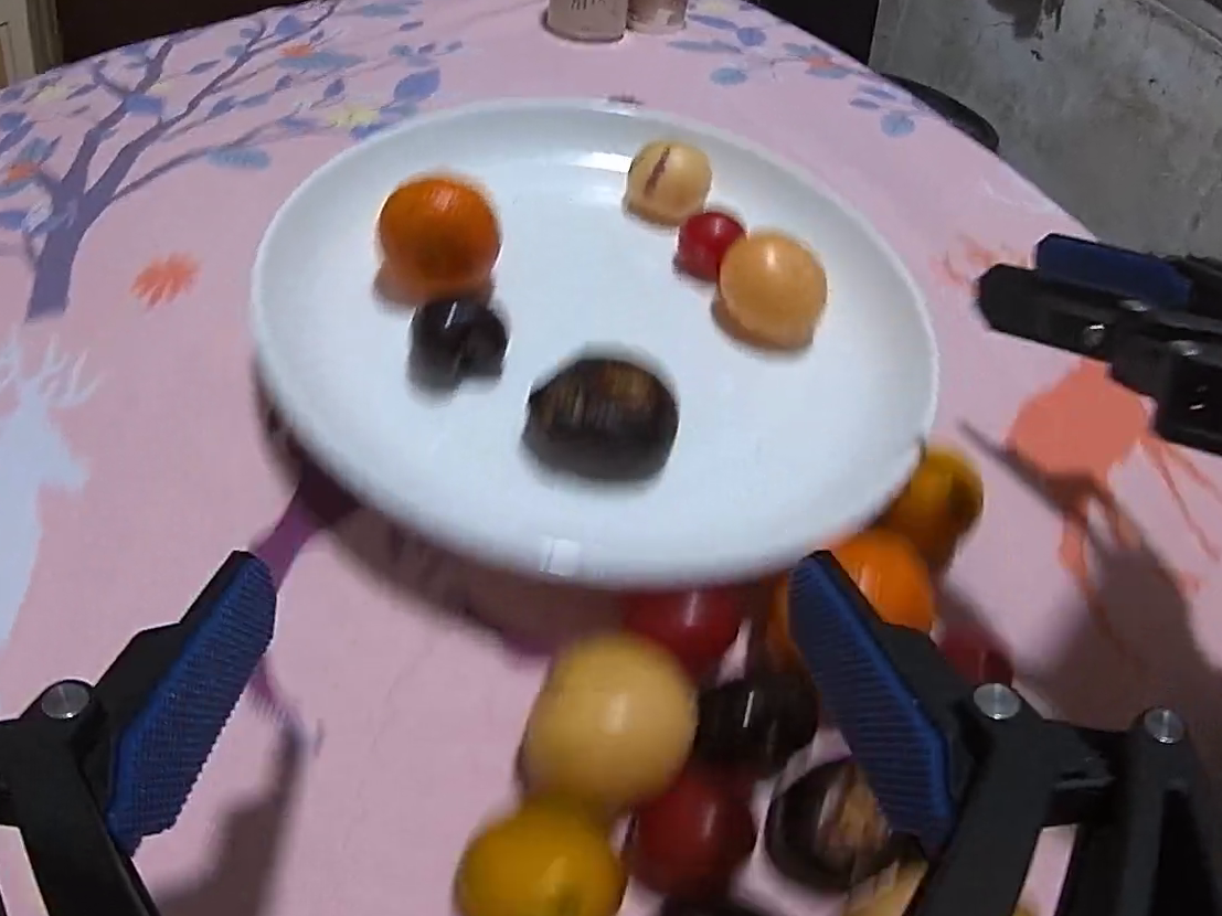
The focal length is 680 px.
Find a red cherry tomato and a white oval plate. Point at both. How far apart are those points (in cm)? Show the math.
Red cherry tomato: at (708, 235), depth ≈ 26.8 cm
White oval plate: at (788, 454), depth ≈ 21.8 cm
Offset across the image ≈ 8.6 cm
Depth offset = 26.8 - 21.8 = 5.0 cm
Distance = sqrt(offset across the image^2 + depth offset^2) = sqrt(8.6^2 + 5.0^2) = 9.9 cm
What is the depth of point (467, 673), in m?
0.17
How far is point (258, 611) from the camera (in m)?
0.10
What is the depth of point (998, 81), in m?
1.22
